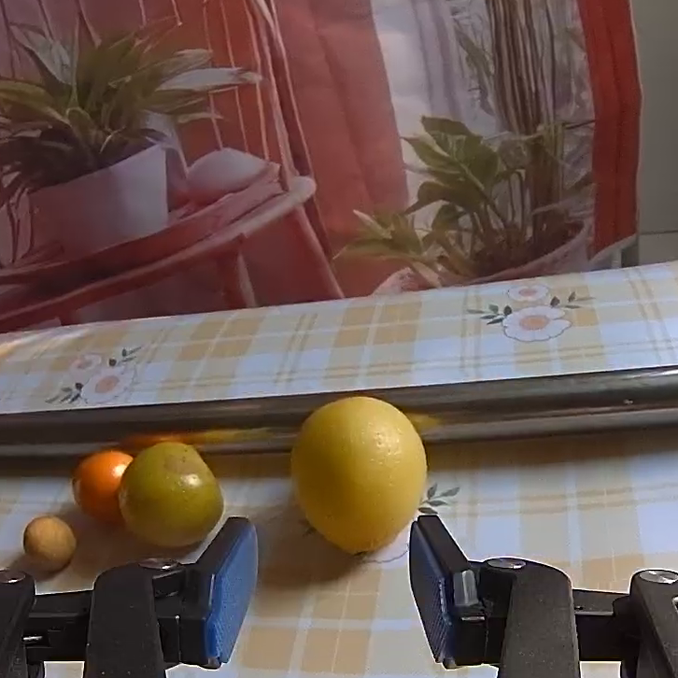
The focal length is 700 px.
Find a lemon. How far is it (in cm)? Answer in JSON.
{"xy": [357, 455], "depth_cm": 26.4}
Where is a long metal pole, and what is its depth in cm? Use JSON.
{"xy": [559, 404], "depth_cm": 29.5}
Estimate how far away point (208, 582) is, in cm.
10.3
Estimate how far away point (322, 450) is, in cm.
26.9
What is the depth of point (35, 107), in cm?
57.9
